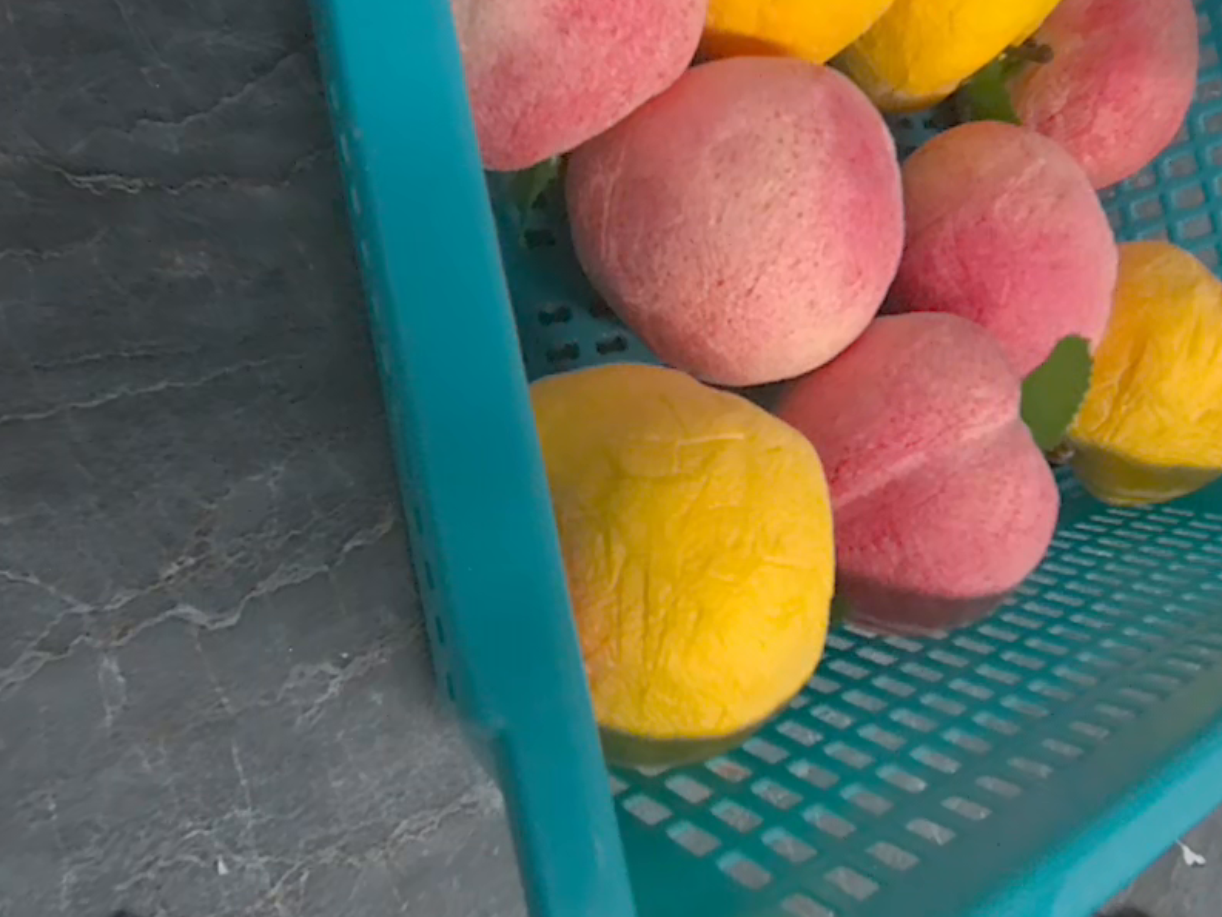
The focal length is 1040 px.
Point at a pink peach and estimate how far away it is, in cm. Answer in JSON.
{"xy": [737, 211], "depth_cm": 21.5}
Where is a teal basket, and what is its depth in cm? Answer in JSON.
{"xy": [788, 905], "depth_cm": 16.2}
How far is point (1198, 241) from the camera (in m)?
0.37
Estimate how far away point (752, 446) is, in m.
0.19
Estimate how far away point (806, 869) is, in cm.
17.1
